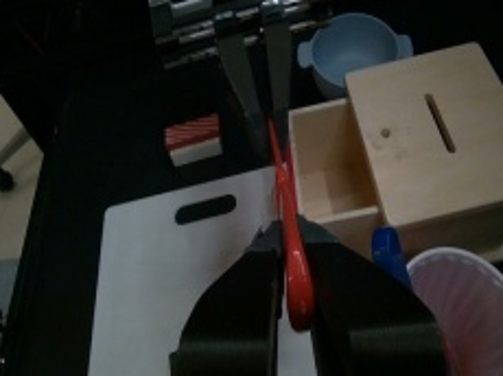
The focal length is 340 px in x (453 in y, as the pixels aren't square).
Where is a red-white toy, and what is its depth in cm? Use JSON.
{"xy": [193, 136], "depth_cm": 48.1}
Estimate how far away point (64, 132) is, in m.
0.547
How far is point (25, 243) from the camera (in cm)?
45.8
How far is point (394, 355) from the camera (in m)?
0.072
